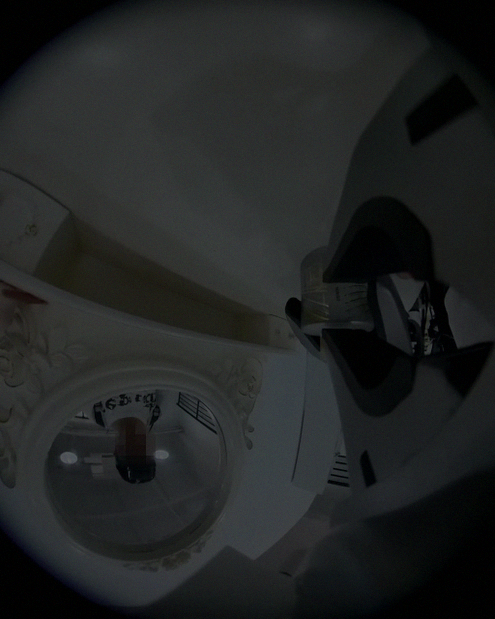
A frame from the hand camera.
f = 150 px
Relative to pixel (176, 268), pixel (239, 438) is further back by 5.5 in.
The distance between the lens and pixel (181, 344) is 11.0 in.
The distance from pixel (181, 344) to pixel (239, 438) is 12.6 in.
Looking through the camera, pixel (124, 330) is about 7.7 in away.
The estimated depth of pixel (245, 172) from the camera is 3.1 in.
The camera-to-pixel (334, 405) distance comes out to 30.0 in.
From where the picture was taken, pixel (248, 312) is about 14.4 in away.
